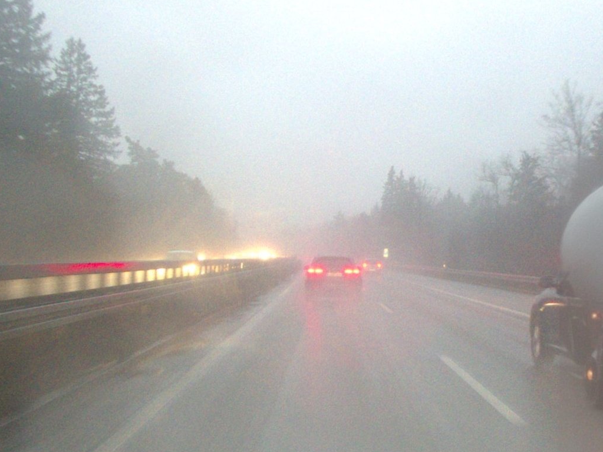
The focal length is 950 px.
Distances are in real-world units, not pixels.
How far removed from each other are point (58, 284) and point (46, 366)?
4.15 metres

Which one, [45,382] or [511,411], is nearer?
[511,411]

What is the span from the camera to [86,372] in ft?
35.5

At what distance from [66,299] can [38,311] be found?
126cm

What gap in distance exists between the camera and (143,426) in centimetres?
865

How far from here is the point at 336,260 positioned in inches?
1167

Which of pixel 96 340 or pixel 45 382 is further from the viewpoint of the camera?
pixel 96 340

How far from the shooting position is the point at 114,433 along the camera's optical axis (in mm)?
8050

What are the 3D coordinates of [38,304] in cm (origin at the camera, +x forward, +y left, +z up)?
(1317, 358, -103)

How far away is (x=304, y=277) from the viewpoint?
29.4 m

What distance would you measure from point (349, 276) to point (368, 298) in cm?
88

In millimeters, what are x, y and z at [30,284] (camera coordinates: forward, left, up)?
(13232, 3694, -777)

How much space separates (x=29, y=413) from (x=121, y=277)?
9.74m

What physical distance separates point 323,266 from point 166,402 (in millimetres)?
19791

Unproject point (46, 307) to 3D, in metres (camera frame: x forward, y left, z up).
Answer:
(13.43, 3.55, -1.09)

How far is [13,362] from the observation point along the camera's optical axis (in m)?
10.8

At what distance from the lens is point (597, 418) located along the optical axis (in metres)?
9.18

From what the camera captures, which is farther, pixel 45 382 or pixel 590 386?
pixel 45 382

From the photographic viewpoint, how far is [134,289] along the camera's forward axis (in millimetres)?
19782

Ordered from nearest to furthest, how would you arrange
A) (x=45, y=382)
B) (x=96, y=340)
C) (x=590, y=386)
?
(x=590, y=386)
(x=45, y=382)
(x=96, y=340)

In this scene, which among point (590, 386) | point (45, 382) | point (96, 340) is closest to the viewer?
point (590, 386)

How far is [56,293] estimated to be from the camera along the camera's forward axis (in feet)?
46.3

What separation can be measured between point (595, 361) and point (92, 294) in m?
9.48
